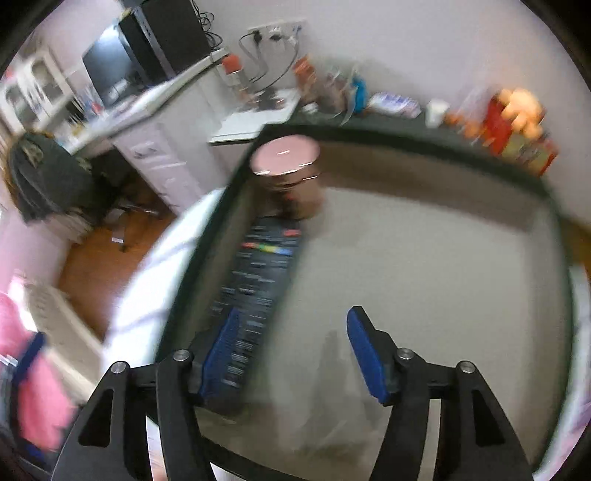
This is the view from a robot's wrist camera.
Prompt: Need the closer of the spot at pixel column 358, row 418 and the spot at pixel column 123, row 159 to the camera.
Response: Between the spot at pixel column 123, row 159 and the spot at pixel column 358, row 418, the nearer to the camera turns out to be the spot at pixel column 358, row 418.

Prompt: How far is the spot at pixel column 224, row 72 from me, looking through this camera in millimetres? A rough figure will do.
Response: The estimated depth of the spot at pixel column 224, row 72 from the camera is 687mm.

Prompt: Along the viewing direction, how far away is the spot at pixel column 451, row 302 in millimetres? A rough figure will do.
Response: From the viewpoint of this photo, the spot at pixel column 451, row 302 is 137mm away.

